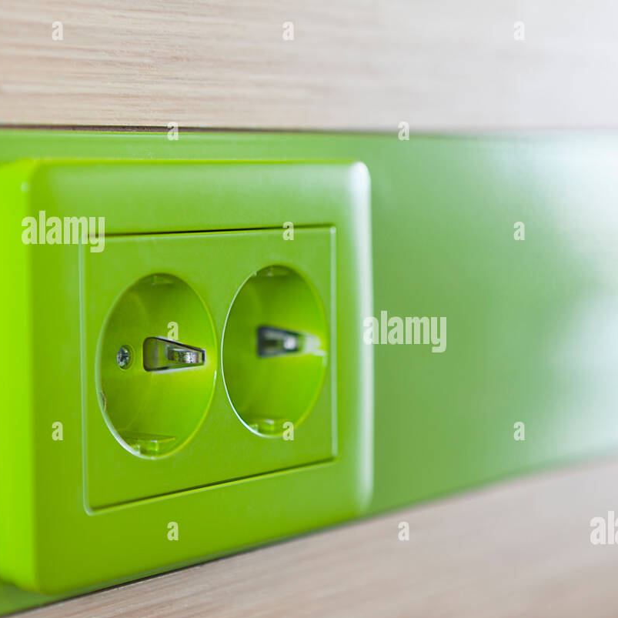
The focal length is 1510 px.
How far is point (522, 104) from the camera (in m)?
0.405
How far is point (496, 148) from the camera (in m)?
0.397
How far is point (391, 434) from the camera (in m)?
0.382
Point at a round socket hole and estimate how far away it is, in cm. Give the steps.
Position in the image: (155, 365)
Opposite edges: (148, 455), (164, 273)
Apparent size = sqrt((164 - 148)^2 + (455 - 273)^2) = 183 px
True size ≈ 3.9 cm
Depth = focal length * true size / apparent size = 1510 * 3.9 / 183 = 32.2 cm
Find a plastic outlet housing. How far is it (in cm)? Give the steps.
Position in the image: (177, 423)
Opposite edges: (60, 592), (270, 165)
Apparent size = sqrt((270 - 60)^2 + (592 - 165)^2) = 476 px
True size ≈ 10.1 cm
Depth = focal length * true size / apparent size = 1510 * 10.1 / 476 = 32.0 cm
